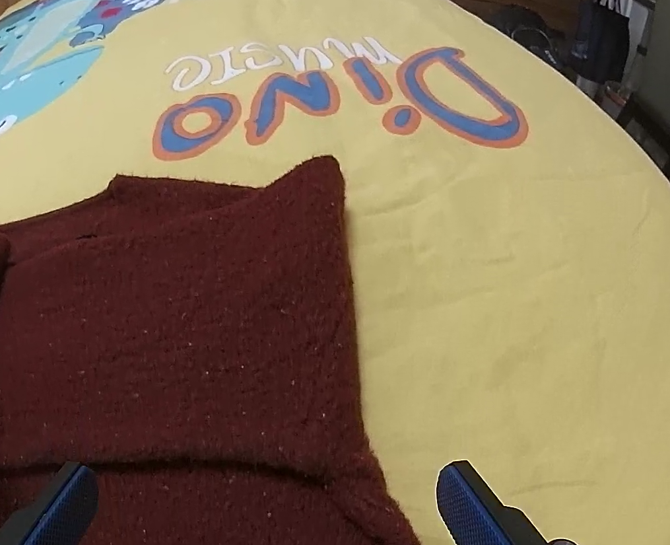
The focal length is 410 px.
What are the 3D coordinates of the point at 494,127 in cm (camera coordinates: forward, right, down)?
(33.7, 14.6, -13.5)

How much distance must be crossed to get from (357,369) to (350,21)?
21.59 inches

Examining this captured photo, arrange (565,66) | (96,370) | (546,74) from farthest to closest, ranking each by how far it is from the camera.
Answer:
(565,66) → (546,74) → (96,370)

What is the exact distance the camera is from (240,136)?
31.9cm

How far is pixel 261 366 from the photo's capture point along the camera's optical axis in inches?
7.28

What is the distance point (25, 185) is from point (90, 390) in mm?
261

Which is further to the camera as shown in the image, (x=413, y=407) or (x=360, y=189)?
(x=360, y=189)

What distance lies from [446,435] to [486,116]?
29.6cm

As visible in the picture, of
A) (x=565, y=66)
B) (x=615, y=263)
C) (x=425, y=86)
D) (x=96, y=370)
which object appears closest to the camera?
(x=96, y=370)

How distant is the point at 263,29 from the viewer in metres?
0.510

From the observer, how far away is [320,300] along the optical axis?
0.200 metres

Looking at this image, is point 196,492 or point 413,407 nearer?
point 196,492

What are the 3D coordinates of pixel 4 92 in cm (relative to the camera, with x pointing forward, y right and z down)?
(52.0, -57.7, -37.6)

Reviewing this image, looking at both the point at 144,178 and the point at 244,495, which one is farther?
the point at 144,178

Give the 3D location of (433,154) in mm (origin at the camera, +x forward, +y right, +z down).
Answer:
(299, 76, -91)

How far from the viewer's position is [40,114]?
410mm

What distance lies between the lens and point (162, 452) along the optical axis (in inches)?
6.28

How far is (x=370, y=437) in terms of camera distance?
0.179 metres

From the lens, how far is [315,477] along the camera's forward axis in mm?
162

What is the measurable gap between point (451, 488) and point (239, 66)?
45.4 centimetres

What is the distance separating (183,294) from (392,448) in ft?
0.439

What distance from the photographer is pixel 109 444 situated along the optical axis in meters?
0.161

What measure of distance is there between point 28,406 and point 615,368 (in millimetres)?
345
